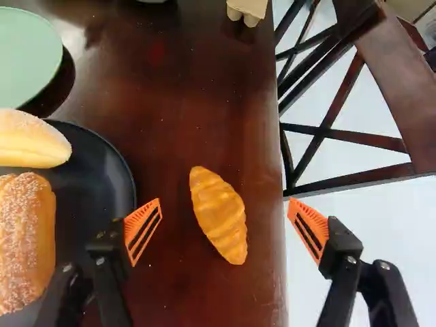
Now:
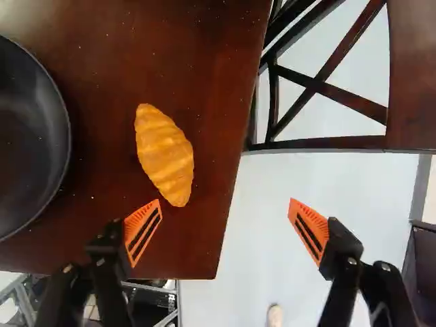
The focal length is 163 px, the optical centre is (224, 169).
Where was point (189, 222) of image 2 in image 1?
[246, 282]
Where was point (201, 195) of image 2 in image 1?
[254, 247]
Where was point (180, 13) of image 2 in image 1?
[214, 98]
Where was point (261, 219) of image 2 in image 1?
[295, 276]
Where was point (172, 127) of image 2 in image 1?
[222, 182]
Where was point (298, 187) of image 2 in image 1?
hidden
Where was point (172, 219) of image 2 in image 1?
[229, 280]
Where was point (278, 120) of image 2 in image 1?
[294, 167]
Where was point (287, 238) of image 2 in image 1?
hidden
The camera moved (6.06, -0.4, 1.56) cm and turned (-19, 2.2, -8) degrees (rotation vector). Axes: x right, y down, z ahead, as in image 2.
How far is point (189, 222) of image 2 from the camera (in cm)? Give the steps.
Same point in image 1: (246, 282)
Lens distortion: small
With the camera's turn undone = (246, 282) rotated by (19, -2.2, 8) degrees = (227, 216)
Shift in x = 227 - 189 = 38 px
Pixels from centre = 227 - 224 = 3 px
Depth = (focal length * move right - pixels from centre * move ahead) / shift = (163 * 6.06 - 3 * 1.56) / 38 = (987.78 - 4.68) / 38 = 983.1 / 38 = 25.9 cm
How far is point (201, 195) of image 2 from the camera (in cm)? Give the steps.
Same point in image 1: (254, 247)
Lens distortion: small
With the camera's turn undone = (254, 247) rotated by (19, -2.2, 8) degrees = (239, 190)
Shift in x = 239 - 201 = 38 px
Pixels from centre = 239 - 224 = 15 px
Depth = (focal length * move right - pixels from centre * move ahead) / shift = (163 * 6.06 - 15 * 1.56) / 38 = (987.78 - 23.4) / 38 = 964.38 / 38 = 25.4 cm
